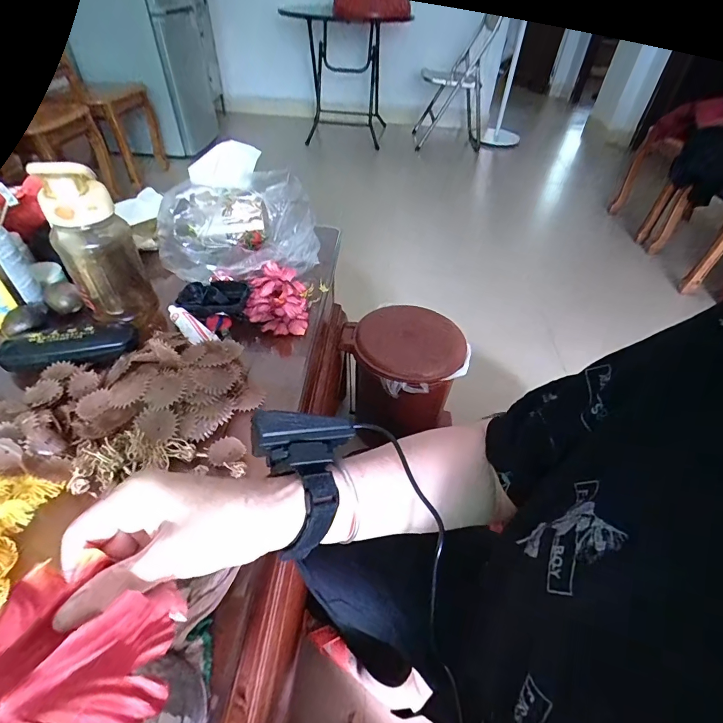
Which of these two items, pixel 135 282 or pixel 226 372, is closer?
pixel 226 372

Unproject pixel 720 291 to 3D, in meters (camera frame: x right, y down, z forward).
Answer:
(1.433, -0.280, 1.586)

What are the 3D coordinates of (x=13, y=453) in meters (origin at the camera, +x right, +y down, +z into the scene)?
(-0.347, 0.092, 0.395)

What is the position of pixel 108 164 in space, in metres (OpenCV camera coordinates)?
(-1.328, -1.030, 2.080)

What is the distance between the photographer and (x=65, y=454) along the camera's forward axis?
412 millimetres

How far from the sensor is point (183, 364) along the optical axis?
1.544 ft

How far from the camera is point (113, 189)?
7.135 feet

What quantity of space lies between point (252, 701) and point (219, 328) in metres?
0.45

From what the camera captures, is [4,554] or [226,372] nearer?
[4,554]

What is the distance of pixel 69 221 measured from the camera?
455 millimetres

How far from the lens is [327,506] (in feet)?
0.86

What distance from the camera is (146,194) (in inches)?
28.90

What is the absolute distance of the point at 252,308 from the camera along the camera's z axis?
0.59 meters

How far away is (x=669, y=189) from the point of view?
1582mm

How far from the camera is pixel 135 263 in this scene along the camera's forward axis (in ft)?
1.81

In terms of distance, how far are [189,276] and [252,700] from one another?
55.9 centimetres

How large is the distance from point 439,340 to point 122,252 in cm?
65.0

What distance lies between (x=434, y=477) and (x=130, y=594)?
0.22 meters

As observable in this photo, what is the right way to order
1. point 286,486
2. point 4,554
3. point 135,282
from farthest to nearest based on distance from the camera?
point 135,282
point 4,554
point 286,486

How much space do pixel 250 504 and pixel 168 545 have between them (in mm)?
47

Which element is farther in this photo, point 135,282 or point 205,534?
point 135,282

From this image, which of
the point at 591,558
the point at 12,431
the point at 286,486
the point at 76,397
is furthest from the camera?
the point at 76,397

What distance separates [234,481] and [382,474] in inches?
4.21
